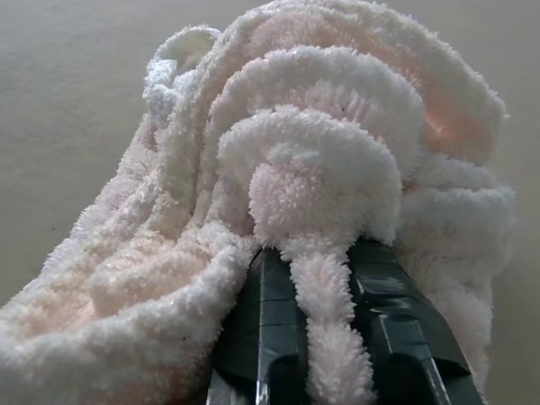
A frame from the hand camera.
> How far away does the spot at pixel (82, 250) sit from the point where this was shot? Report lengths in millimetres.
The camera is 82 mm from the spot at pixel (82, 250).
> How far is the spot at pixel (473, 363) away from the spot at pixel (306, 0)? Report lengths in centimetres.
That's roughly 8.9 cm.
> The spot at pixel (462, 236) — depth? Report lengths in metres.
Estimated at 0.085 m.
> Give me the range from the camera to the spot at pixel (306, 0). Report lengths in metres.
It's about 0.083 m away.
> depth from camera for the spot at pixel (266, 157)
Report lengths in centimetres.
I'd estimate 7.5 cm.
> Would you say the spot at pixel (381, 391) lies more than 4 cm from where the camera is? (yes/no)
yes
